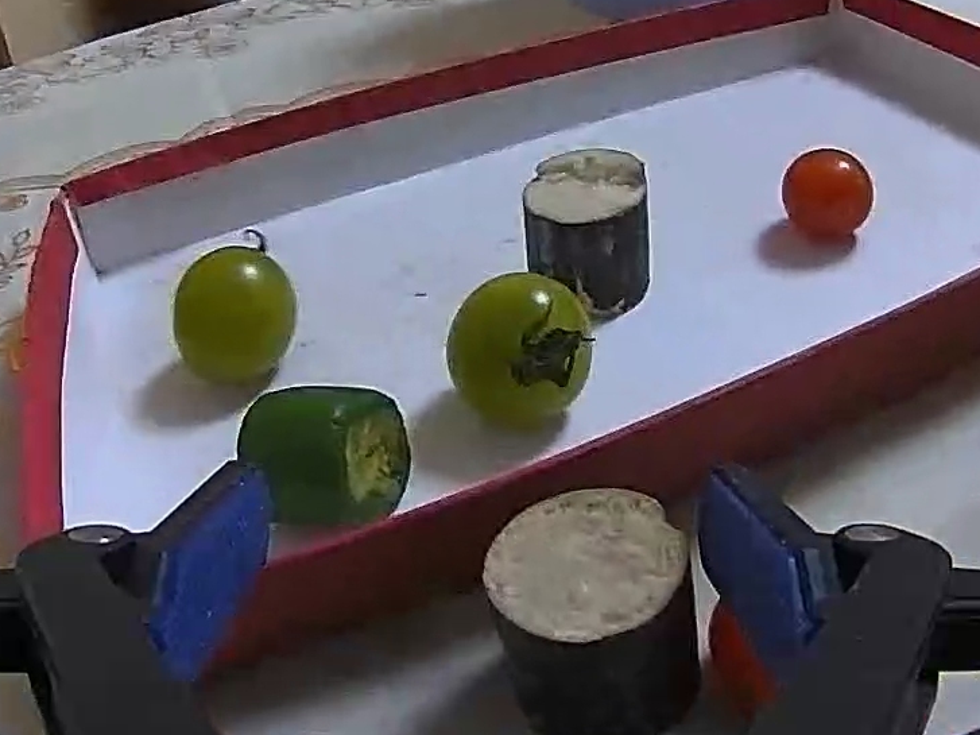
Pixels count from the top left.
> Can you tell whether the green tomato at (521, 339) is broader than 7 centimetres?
No
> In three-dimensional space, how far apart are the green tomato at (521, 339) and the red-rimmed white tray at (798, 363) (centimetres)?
roughly 6.0 centimetres
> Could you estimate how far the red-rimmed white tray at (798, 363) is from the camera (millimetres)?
Close to 190 millimetres.
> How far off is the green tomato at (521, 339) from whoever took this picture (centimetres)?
Roughly 21.7 centimetres from the viewpoint.
